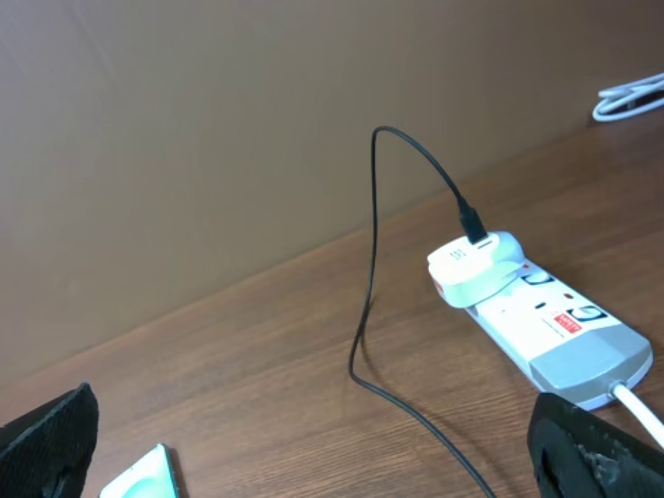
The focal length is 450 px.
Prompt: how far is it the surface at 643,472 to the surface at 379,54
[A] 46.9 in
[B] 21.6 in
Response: B

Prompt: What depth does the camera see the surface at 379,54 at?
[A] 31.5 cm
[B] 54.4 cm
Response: B

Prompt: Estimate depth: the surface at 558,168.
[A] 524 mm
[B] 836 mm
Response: A

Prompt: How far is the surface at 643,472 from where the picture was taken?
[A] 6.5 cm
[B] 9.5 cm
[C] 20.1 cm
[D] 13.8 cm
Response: A

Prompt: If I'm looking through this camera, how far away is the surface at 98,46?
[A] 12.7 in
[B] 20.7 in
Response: B

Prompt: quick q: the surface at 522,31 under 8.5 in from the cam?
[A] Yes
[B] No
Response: B

